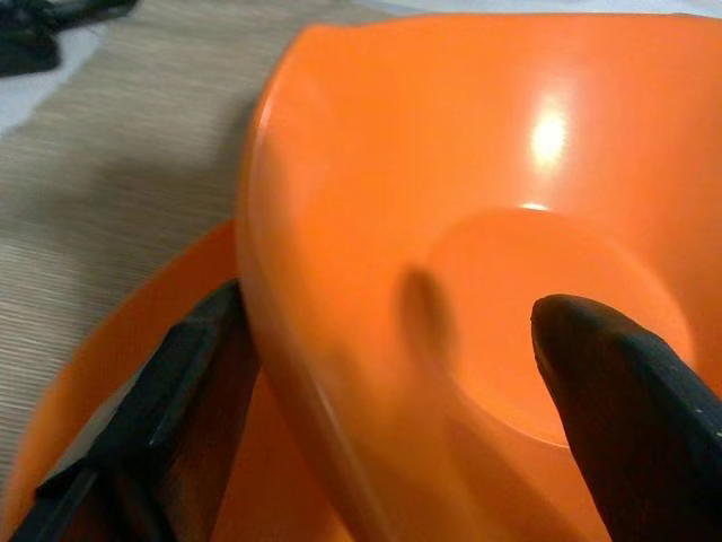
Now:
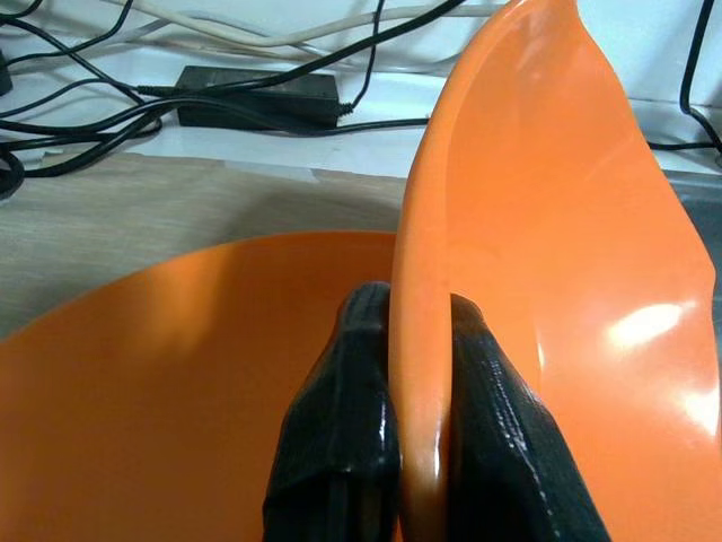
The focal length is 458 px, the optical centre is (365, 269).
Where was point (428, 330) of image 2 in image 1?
moved
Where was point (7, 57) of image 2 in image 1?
out of view
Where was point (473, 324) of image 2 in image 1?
on the gripper
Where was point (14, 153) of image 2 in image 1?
out of view
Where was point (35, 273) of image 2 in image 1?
[160, 92]
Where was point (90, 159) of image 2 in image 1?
out of view
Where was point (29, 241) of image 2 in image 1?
[152, 60]
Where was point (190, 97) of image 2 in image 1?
out of view
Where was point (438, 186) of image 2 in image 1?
moved
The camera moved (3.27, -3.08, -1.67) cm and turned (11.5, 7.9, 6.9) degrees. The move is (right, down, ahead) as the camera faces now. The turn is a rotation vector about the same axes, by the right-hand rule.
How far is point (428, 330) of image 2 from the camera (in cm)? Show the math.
Same point in image 1: it moved, so can't triangulate
Depth ≈ 6.6 cm
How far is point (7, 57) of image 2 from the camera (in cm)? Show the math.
Same point in image 1: out of view, so can't triangulate
Depth ≈ 38.4 cm
